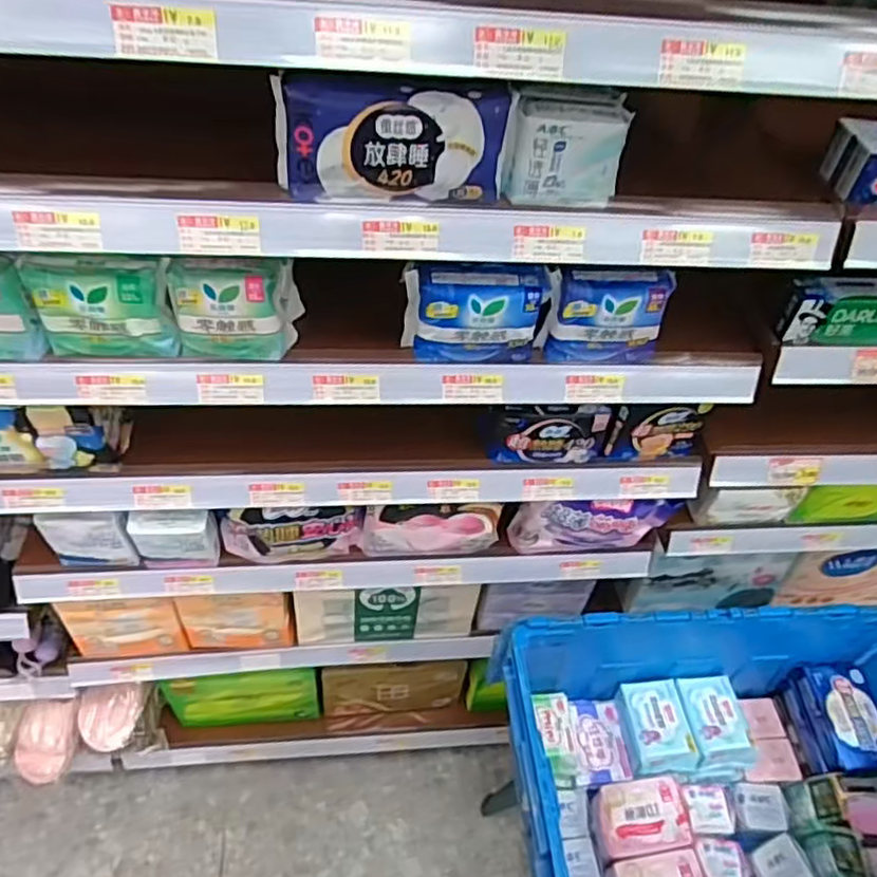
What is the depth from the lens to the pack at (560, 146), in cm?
59.1
